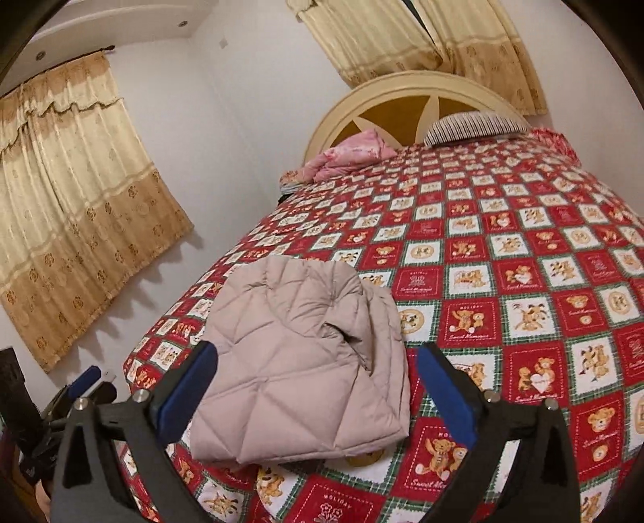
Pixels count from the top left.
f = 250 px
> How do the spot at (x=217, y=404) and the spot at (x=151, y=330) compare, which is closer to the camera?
spot at (x=217, y=404)
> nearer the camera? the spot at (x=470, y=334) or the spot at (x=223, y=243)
spot at (x=470, y=334)
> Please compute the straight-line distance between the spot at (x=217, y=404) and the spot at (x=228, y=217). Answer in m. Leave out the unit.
1.95
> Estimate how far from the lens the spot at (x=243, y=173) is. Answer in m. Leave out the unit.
2.08
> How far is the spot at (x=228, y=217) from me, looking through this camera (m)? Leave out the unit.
1.93
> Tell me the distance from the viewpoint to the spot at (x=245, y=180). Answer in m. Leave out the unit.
2.09
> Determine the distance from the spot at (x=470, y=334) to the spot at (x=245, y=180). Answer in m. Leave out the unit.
2.22
